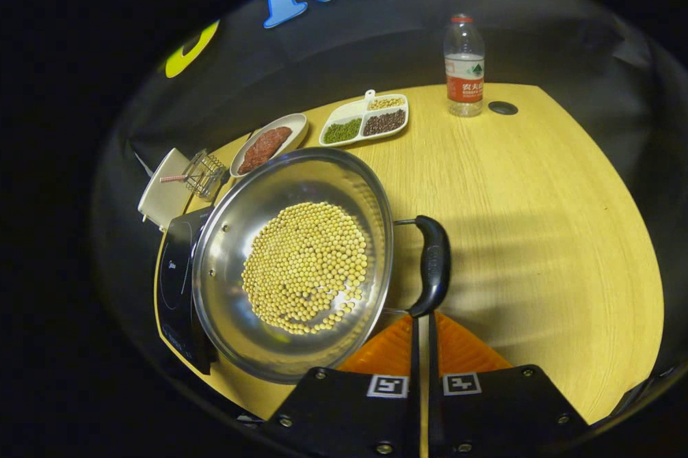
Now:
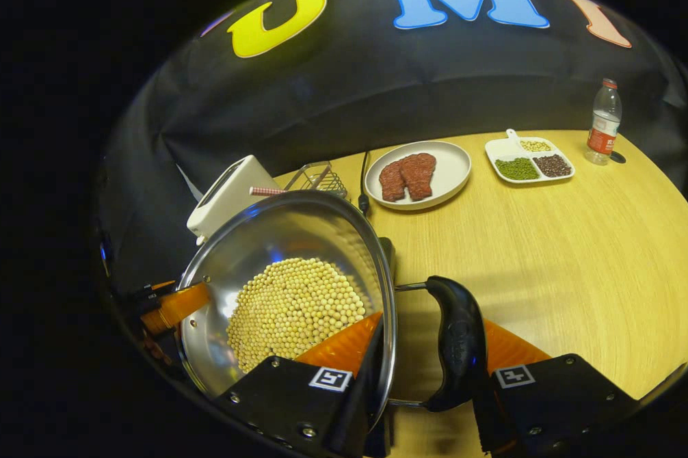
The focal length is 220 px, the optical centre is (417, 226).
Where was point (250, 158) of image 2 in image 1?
[173, 151]
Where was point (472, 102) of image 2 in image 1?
[332, 70]
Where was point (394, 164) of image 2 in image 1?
[257, 140]
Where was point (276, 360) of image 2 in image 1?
on the gripper
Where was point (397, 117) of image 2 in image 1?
[273, 97]
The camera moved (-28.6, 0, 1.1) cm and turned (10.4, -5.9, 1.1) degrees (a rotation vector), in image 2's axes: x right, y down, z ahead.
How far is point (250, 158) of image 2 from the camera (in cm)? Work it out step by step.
Same point in image 1: (173, 151)
Lens distortion: too large to triangulate
Depth ≈ 33.9 cm
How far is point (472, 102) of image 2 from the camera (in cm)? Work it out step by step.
Same point in image 1: (332, 70)
Lens distortion: too large to triangulate
Depth ≈ 41.9 cm
